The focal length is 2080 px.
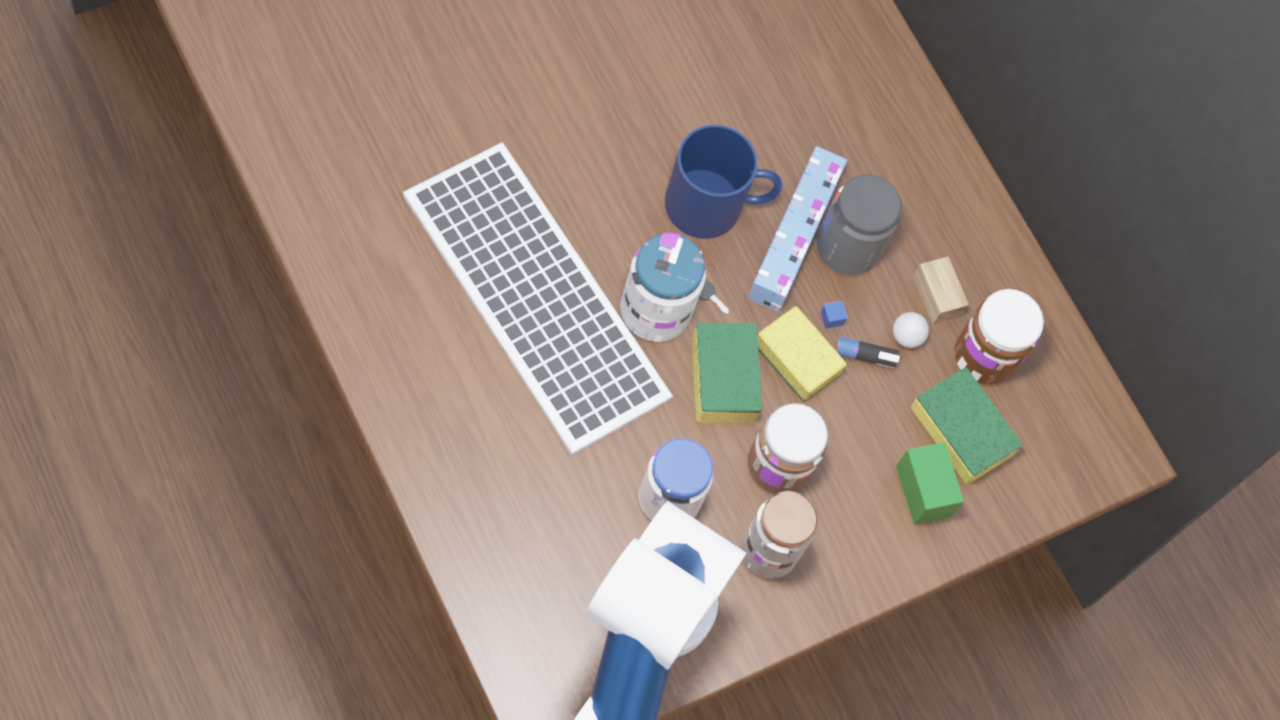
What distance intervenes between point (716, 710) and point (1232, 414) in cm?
88.0

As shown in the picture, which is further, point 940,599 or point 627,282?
point 940,599

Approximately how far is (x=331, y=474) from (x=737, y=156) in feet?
3.214

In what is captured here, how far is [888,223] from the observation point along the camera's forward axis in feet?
7.470

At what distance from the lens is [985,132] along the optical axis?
2.819m

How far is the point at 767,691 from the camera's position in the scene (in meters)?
3.001

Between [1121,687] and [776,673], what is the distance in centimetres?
51.7

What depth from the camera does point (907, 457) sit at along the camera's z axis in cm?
225.2

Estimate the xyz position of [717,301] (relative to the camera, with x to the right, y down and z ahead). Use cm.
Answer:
(8.7, -6.6, 234.2)

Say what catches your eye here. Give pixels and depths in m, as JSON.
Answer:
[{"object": "sponge", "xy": [966, 425], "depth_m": 2.289}, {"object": "jar", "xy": [859, 224], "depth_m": 2.272}]

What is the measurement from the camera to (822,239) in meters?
2.353

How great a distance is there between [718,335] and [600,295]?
141mm

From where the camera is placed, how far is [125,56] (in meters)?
3.257

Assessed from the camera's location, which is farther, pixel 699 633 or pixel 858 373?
pixel 858 373

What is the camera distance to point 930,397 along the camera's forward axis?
2.297 m

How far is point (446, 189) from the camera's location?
2337 mm

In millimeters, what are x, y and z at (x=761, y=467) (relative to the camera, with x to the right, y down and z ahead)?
(130, 115, 2224)

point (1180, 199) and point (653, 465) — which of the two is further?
point (1180, 199)
